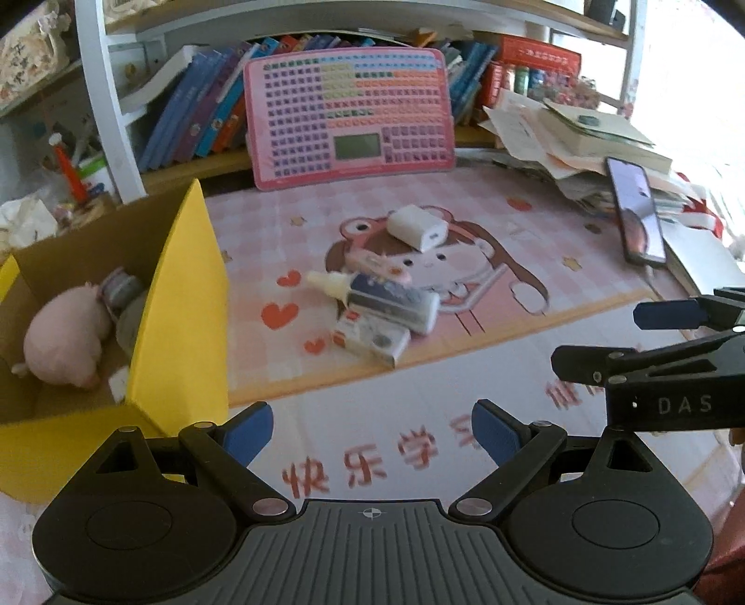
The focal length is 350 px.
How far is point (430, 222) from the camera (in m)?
0.36
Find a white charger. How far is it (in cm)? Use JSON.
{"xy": [417, 229], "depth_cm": 35.0}
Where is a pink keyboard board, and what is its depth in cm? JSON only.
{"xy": [349, 116], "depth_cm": 45.7}
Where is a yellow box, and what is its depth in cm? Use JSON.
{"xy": [186, 298], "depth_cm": 19.4}
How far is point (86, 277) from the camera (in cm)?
25.6
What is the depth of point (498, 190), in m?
0.48
